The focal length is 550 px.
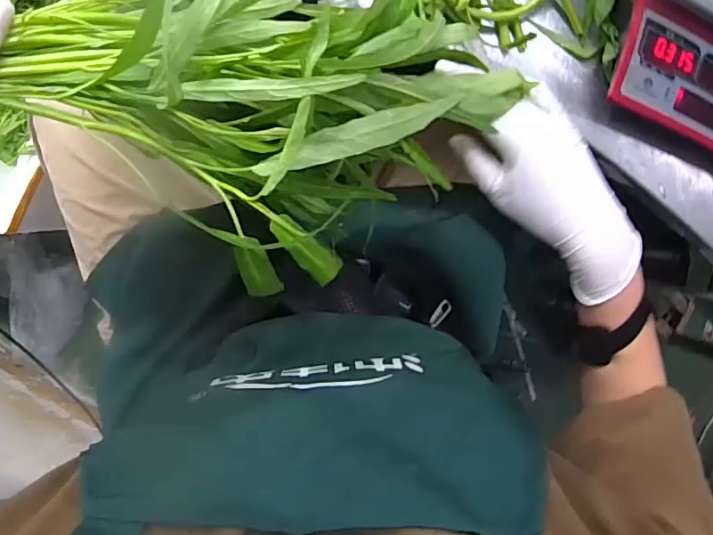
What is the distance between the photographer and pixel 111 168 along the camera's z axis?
0.466 m

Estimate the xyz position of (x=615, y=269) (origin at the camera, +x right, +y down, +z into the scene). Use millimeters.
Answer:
(181, 10, 347)

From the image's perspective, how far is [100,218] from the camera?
48.6 centimetres

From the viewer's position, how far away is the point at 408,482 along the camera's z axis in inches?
10.52

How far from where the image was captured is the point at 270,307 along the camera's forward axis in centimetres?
46.6

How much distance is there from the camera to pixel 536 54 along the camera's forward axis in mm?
457

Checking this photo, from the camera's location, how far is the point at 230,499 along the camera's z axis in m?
0.246

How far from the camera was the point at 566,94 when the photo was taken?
0.466 metres

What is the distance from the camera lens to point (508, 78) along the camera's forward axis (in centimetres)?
34.8

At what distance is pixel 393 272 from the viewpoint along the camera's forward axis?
531 mm
